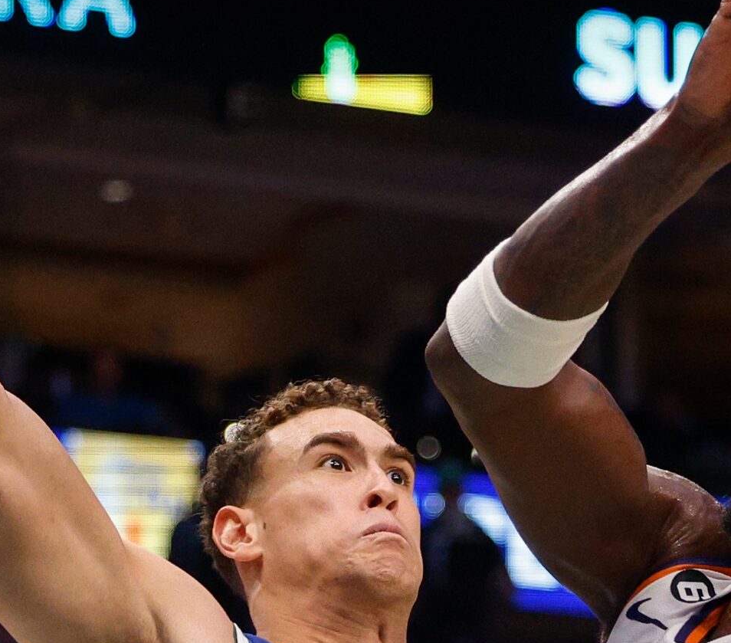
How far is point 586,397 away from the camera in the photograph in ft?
11.7

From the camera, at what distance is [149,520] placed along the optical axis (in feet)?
43.8

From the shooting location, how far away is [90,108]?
15.4 m

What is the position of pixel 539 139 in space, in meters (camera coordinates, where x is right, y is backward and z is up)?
(1.16, -15.81, 1.21)

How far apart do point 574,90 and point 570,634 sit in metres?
3.84

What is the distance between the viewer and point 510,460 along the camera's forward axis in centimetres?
354

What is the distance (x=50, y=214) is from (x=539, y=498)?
13.6m

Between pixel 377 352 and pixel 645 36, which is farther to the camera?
pixel 377 352

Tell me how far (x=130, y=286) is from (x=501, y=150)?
3343mm

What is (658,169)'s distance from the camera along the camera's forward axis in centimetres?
329

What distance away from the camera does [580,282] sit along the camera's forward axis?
11.0ft

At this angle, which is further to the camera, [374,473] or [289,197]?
[289,197]

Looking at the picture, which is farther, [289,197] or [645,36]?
[289,197]

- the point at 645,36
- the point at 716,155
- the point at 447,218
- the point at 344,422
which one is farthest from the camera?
the point at 447,218

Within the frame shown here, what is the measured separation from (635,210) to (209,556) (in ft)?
3.66

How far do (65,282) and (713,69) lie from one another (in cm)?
1464

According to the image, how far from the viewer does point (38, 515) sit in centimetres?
316

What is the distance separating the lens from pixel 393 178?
16425 mm

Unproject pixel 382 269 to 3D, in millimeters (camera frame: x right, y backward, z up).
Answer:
(129, -17732, 388)

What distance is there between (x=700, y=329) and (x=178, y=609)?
1562 centimetres

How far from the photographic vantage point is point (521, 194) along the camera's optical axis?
16.6 meters

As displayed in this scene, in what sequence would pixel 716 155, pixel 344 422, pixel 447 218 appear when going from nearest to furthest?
pixel 716 155, pixel 344 422, pixel 447 218

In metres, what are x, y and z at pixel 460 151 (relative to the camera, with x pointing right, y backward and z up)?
(0.65, -16.20, 1.16)
